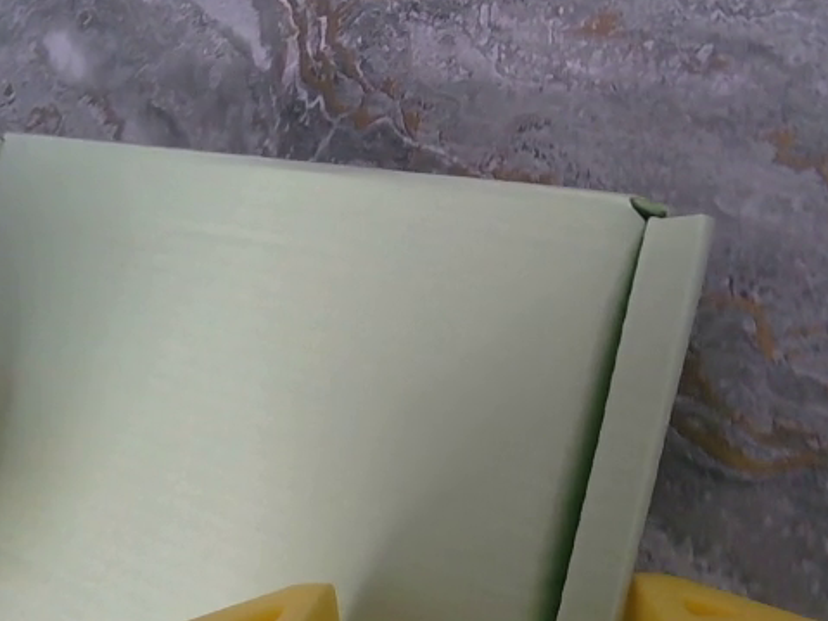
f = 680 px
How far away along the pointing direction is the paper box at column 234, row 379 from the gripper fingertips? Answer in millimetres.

The paper box at column 234, row 379: 33 millimetres.

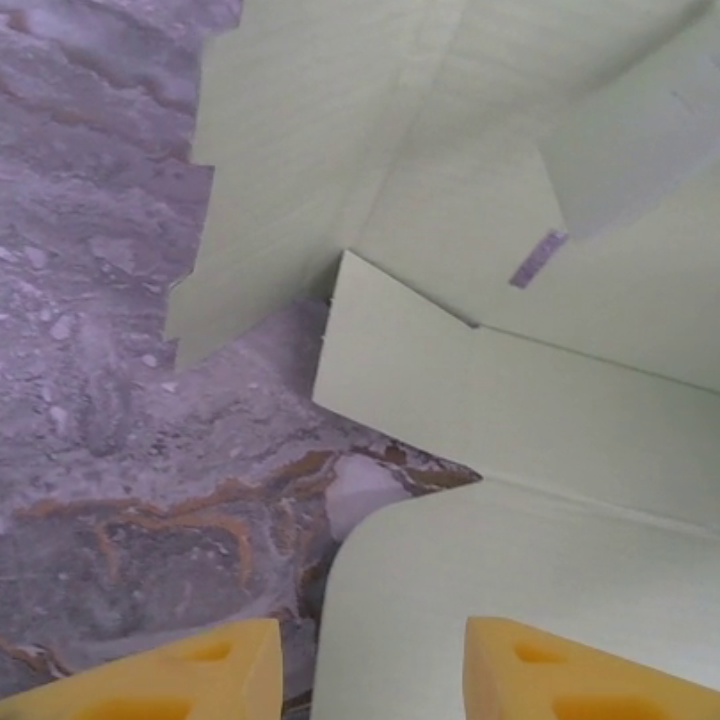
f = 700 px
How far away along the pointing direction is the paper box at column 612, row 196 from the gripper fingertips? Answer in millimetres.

The paper box at column 612, row 196: 46 millimetres.

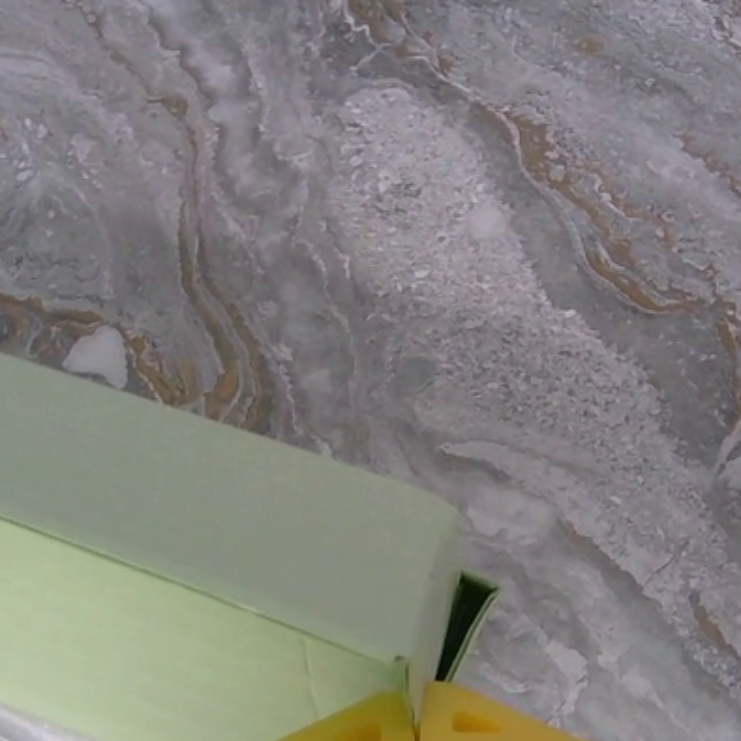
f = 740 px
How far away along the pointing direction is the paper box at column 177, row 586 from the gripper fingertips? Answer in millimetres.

The paper box at column 177, row 586: 7 millimetres.

